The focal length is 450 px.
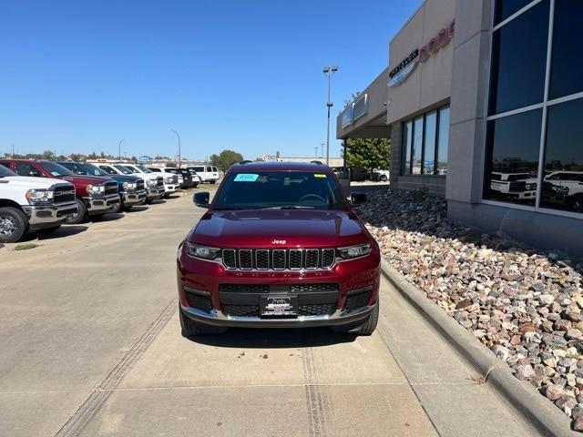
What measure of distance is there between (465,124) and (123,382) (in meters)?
7.85

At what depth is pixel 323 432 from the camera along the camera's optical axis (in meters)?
2.92

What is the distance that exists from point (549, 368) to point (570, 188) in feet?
11.9

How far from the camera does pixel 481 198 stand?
857cm

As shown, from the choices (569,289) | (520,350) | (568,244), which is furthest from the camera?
(568,244)

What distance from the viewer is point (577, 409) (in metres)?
2.94

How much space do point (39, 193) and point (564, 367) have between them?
414 inches

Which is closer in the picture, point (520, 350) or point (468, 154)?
point (520, 350)

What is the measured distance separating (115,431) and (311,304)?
1.67 metres

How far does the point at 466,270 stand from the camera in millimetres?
6105

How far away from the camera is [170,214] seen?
17.2 m

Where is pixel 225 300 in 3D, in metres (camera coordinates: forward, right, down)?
(3.73, -0.55, 0.68)

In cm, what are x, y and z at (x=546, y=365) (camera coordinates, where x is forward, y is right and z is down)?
(356, 202, 117)

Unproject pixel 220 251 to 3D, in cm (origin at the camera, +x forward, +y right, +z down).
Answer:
(379, -60, 28)

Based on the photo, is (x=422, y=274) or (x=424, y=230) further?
(x=424, y=230)

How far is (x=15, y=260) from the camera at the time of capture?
8359 millimetres

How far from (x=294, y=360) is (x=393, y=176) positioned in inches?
632

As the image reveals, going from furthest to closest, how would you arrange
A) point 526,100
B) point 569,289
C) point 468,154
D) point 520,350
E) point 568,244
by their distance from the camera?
point 468,154 → point 526,100 → point 568,244 → point 569,289 → point 520,350

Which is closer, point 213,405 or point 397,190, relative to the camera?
point 213,405

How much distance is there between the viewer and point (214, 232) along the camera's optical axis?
4.03m

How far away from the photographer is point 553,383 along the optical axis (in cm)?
330

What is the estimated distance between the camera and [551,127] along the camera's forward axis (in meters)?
6.59

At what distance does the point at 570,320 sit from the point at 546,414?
166cm
